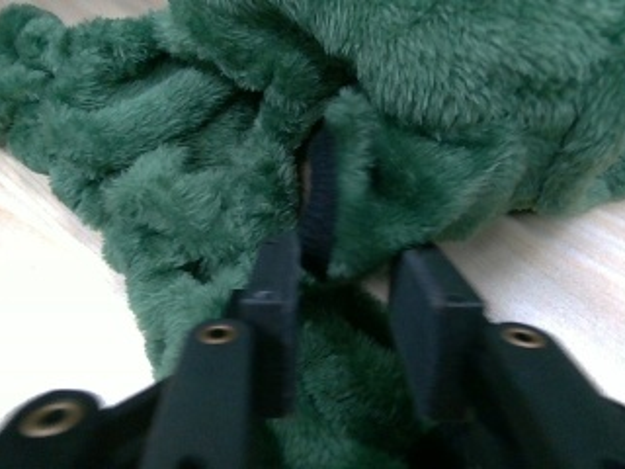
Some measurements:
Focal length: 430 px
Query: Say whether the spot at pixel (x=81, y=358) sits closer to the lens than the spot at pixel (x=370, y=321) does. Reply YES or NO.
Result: NO
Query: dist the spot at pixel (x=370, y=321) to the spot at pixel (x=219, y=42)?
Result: About 9 centimetres, straight-line.
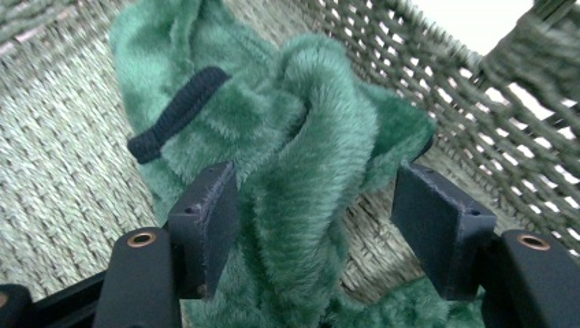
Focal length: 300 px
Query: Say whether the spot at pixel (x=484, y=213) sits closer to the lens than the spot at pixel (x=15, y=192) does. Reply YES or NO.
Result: YES
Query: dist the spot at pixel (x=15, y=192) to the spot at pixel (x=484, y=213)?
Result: About 25 centimetres, straight-line.
